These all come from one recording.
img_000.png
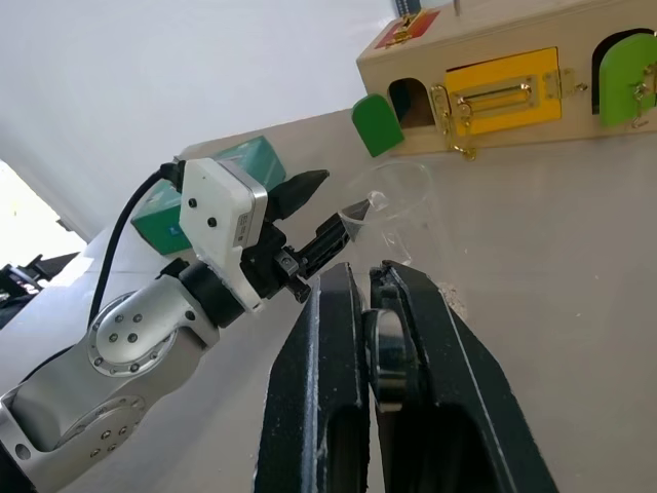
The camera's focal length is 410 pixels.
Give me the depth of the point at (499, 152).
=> Close to 44.5 centimetres.
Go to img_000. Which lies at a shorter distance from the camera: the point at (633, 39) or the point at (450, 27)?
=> The nearer one is the point at (633, 39).
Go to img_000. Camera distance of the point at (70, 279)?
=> Roughly 67.8 centimetres.
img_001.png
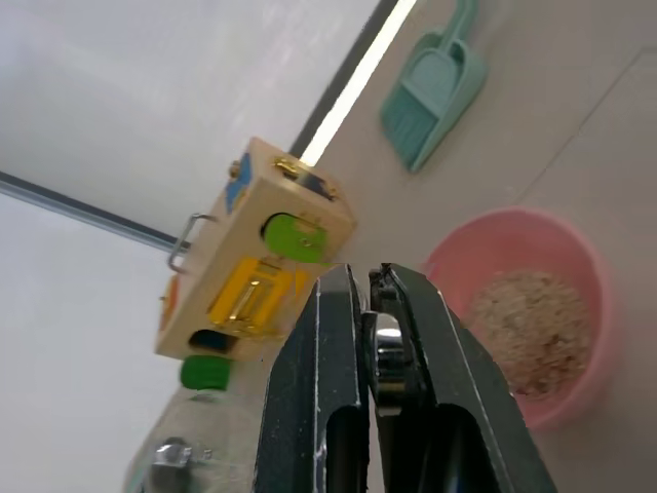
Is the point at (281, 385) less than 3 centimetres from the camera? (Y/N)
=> N
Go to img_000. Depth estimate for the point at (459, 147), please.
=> 46.5 centimetres.
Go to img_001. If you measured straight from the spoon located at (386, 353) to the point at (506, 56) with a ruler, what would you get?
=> The distance is about 40.8 centimetres.
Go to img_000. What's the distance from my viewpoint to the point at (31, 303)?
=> It's 67.4 centimetres away.
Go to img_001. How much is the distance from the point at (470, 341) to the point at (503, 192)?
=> approx 28.9 centimetres
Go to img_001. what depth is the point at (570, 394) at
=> 20.7 centimetres from the camera.
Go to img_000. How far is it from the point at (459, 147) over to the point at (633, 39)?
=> Approximately 17.8 centimetres.
